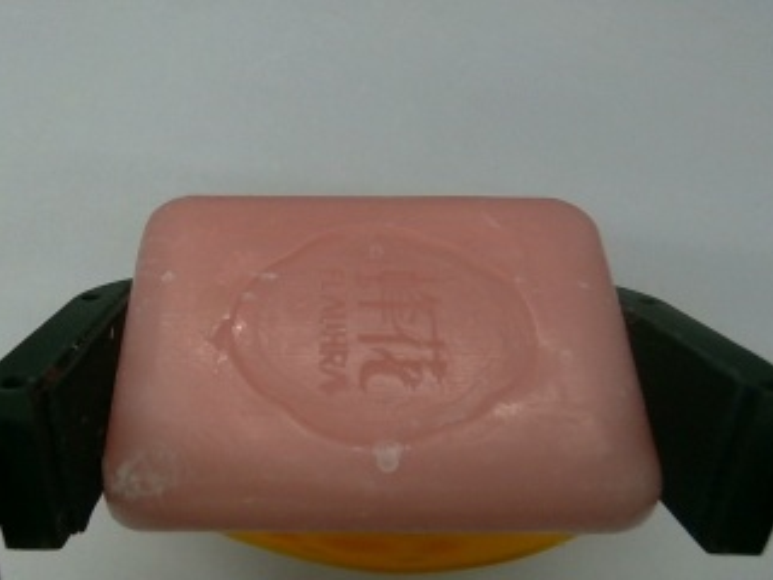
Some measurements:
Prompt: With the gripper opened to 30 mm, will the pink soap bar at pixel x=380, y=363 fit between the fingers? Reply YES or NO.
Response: NO

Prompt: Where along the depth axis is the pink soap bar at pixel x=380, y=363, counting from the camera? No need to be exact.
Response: Roughly 7 cm.

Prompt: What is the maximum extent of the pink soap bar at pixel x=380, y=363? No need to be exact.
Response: That's around 7 cm.

